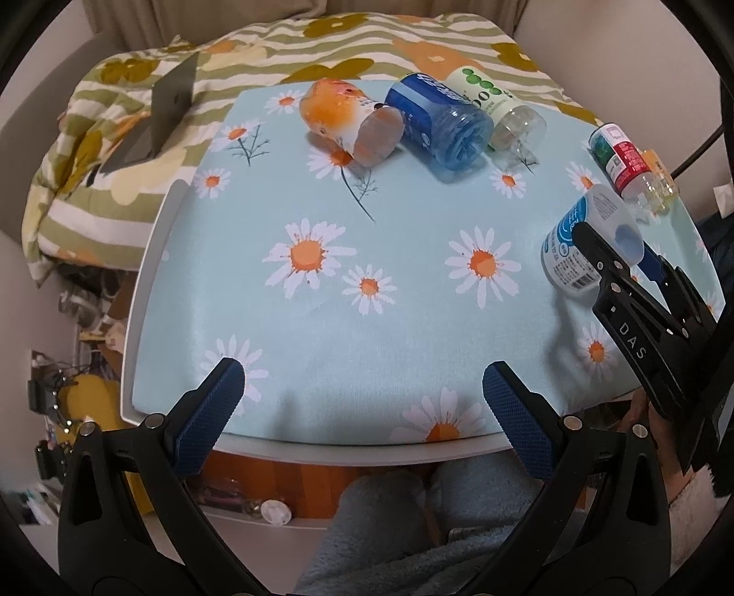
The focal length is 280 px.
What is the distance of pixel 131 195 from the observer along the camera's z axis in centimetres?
48.6

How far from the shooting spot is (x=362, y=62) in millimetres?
591

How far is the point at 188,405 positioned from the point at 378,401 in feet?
0.394

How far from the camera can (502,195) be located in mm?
232

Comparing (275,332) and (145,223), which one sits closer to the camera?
(275,332)

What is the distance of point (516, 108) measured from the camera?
20.1 centimetres

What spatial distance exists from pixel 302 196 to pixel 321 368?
139 millimetres

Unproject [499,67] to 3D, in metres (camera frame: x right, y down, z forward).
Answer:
(0.450, -0.714, 0.667)

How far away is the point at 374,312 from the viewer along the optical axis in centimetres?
19.0

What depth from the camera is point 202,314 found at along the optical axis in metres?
0.184

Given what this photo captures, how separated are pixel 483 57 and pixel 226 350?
110.0 centimetres

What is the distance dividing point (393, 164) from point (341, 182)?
0.168ft

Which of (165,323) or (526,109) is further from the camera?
(526,109)

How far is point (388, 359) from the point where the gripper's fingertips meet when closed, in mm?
52

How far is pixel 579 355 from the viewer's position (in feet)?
0.574

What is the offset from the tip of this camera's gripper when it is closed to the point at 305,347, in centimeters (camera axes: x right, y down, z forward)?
(-3.9, 0.9, 4.9)

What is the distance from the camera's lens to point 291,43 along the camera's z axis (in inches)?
28.79

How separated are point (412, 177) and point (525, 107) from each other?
141 mm

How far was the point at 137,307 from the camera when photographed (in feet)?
0.492

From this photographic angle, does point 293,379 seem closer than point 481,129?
Yes

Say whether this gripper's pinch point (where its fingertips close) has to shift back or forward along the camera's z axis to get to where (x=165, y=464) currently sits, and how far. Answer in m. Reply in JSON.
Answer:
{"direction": "back", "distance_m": 0.084}

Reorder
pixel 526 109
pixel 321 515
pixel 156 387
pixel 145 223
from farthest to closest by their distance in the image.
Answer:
pixel 321 515 > pixel 145 223 > pixel 526 109 > pixel 156 387

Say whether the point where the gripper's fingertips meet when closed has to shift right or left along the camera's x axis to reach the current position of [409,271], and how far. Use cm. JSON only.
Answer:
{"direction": "right", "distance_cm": 3.2}

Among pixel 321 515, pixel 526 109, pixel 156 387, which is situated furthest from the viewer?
pixel 321 515

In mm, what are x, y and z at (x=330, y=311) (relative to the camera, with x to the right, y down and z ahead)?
(-24, 21, 189)

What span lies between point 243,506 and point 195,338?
92.5 centimetres

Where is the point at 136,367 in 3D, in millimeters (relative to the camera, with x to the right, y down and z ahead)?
(-160, 61, 143)
